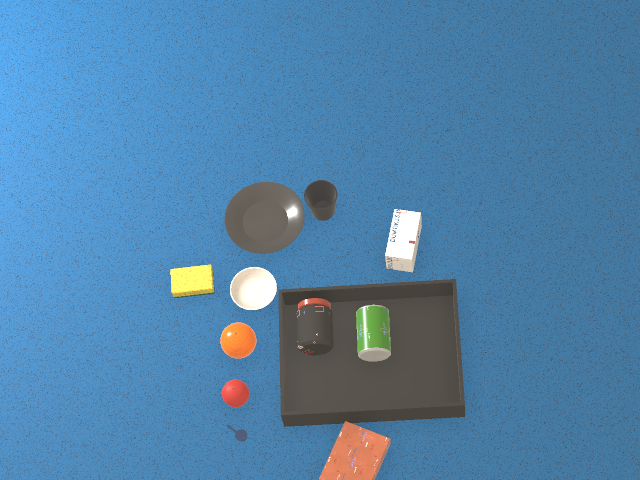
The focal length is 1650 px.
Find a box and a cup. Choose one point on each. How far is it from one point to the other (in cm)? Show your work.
Box: at (403, 240), depth ≈ 375.1 cm
Cup: at (321, 199), depth ≈ 388.4 cm
Difference across the image ≈ 21.0 cm
Depth difference = 388.4 − 375.1 = 13.3 cm
Distance = √(difference across the image² + depth difference²) = √(21.0² + 13.3²) = 24.9 cm
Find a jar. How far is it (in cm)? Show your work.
Pixel: (314, 326)
Edges: (315, 298), (315, 354)
Size in pixels = 354 − 298 = 56 px
True size ≈ 12.5 cm
Distance from the camera = focal length × true size ÷ size in pixels = 1650 × 12.5 ÷ 56 = 368.3 cm
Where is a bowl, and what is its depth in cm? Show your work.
Pixel: (253, 288)
Edges: (230, 288), (276, 288)
Size in pixels = 276 − 230 = 46 px
True size ≈ 10.6 cm
Distance from the camera = focal length × true size ÷ size in pixels = 1650 × 10.6 ÷ 46 = 380.2 cm
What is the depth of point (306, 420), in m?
3.622
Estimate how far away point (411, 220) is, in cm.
377.1
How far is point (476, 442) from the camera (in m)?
3.604
